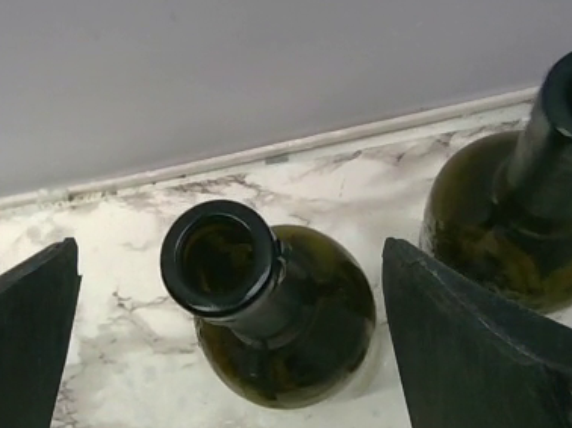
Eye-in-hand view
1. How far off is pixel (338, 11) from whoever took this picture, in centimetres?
roughly 33.4 centimetres
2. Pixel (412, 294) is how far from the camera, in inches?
roughly 4.9 inches
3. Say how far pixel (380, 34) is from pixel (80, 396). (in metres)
roughly 0.332 metres
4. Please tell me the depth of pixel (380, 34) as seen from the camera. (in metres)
roughly 0.362 metres
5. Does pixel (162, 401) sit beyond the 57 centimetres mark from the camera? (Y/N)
N
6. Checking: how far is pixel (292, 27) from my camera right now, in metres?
roughly 0.341 metres
